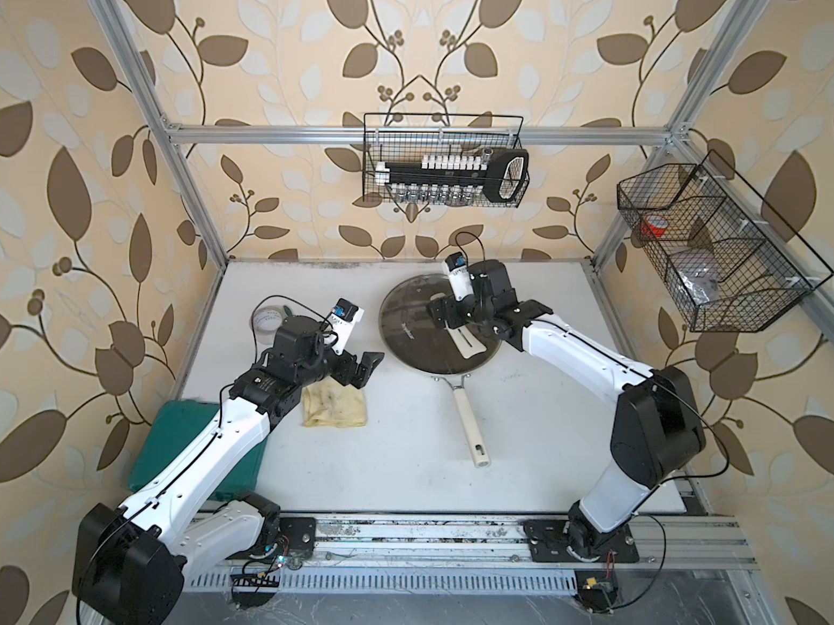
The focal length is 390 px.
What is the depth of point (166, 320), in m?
0.970
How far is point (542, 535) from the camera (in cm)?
75.2
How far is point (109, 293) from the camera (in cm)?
78.1
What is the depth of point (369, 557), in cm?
73.8
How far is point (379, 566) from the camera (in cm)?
72.7
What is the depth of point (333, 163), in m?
1.011
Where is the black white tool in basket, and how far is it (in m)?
(438, 177), 0.847 m
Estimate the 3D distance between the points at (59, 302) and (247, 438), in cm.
43.8
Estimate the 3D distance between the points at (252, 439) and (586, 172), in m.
1.004
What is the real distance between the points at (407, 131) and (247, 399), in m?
0.693
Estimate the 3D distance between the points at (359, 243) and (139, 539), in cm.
92.5
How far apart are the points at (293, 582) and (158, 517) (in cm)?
41.8
